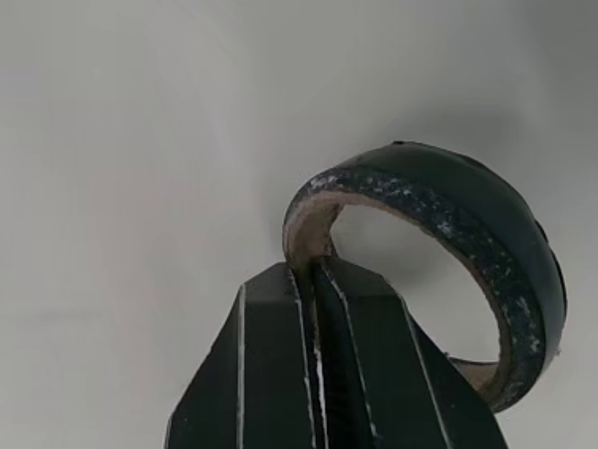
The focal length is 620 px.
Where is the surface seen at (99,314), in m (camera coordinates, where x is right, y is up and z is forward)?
(-0.033, -0.015, 0.100)

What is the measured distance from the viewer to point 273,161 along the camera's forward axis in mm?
99

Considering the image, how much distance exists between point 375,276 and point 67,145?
51mm

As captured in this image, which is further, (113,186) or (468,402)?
(113,186)

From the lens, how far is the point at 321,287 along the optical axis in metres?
0.09

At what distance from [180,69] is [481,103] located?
0.159 feet

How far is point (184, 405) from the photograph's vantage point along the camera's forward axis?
0.212 ft

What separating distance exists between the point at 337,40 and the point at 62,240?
0.05 meters

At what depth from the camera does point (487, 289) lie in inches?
2.89

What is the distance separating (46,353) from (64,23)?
0.173ft

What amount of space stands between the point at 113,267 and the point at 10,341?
21 millimetres

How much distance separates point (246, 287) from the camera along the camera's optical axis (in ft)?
0.29

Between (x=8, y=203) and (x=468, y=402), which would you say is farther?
(x=8, y=203)

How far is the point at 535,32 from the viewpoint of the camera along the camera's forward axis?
0.342 ft

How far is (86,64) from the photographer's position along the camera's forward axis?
9.3 cm

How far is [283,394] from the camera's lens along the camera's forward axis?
6.4 cm

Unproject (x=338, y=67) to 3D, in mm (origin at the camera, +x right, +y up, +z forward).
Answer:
(6, 24, 99)

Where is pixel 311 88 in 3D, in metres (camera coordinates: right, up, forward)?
(0.002, 0.021, 0.098)

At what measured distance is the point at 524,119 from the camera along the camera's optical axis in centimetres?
10.5

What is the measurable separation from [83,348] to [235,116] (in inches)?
1.80
